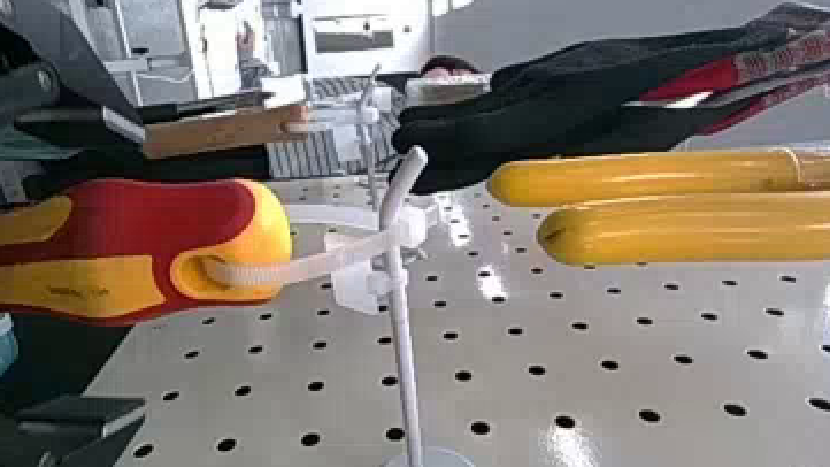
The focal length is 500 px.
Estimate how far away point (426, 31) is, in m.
2.468
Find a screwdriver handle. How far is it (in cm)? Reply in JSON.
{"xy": [97, 251], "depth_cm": 9.4}
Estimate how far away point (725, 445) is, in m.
0.155
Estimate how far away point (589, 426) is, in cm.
16.7
